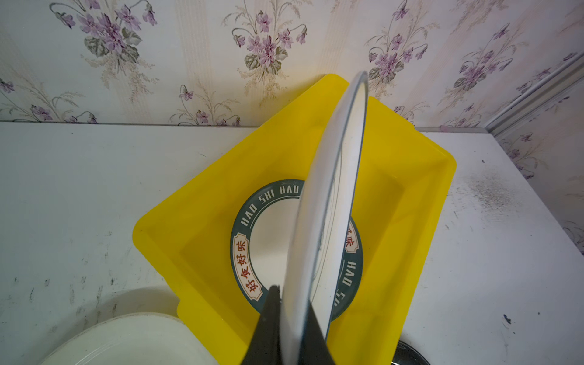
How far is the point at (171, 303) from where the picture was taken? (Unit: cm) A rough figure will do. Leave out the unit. 24
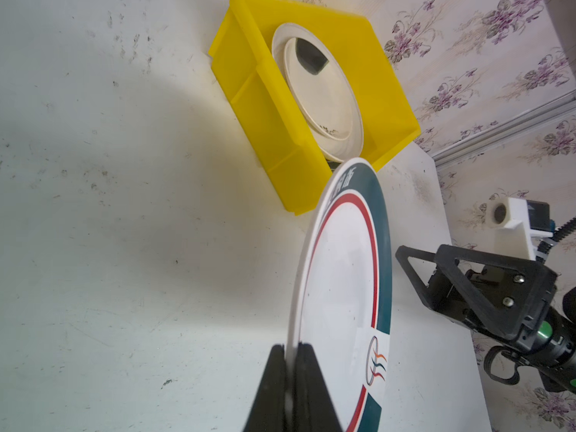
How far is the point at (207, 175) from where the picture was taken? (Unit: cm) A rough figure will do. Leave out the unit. 30
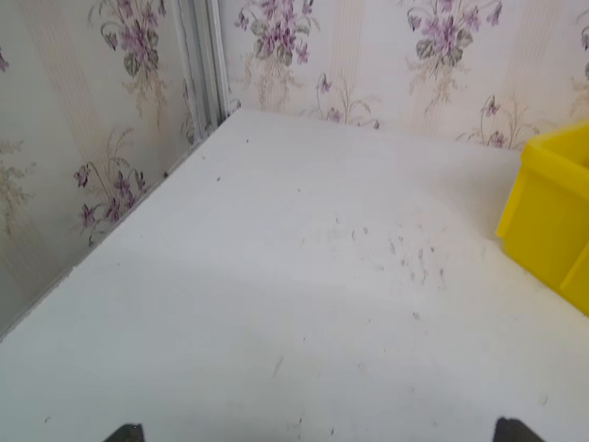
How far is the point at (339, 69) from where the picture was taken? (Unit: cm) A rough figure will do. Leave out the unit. 52
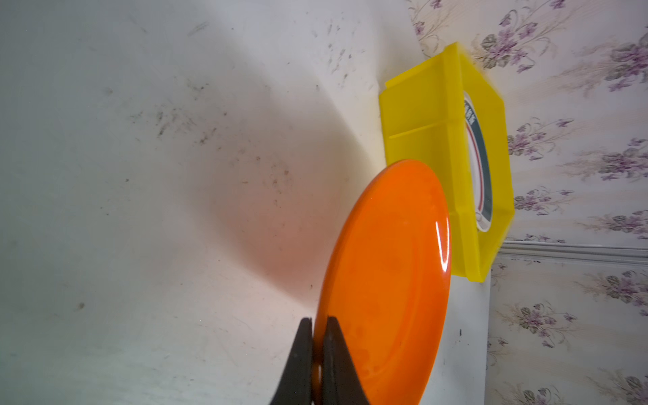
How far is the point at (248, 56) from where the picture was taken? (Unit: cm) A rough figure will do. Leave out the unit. 18
